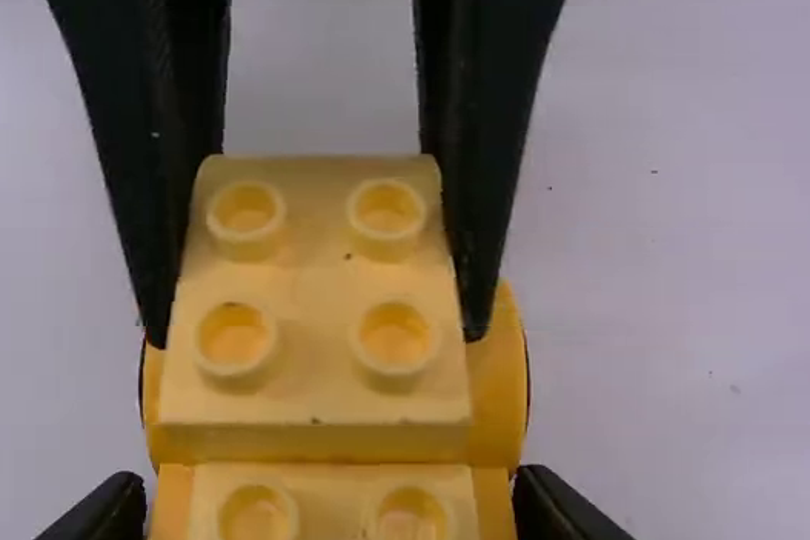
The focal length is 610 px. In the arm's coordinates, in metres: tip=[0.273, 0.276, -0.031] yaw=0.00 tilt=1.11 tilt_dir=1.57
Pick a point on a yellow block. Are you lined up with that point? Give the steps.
Yellow block: at (315, 342)
Where the gripper would land, going straight down: (336, 505)
Error right in the picture ≈ -0.002 m
Error up in the picture ≈ 0.005 m
Picture right, in the arm's axes = (cos(yaw), sin(yaw)) = (cos(0.00), sin(0.00)) = (1.000, 0.000)
Picture up, in the arm's axes = (-sin(yaw), cos(yaw)) = (0.000, 1.000)
Move = error right · picture right + error up · picture up = -0.002 · (1.000, 0.000) + 0.005 · (0.000, 1.000) = (-0.002, 0.005) m
Target = tip + move = (0.273, 0.276) + (-0.002, 0.005) = (0.271, 0.281) m
Length of the move = √((-0.002)² + 0.005²) = 0.005 m
Lined up (within 0.02 m)? 0.005 < 0.02, so yes
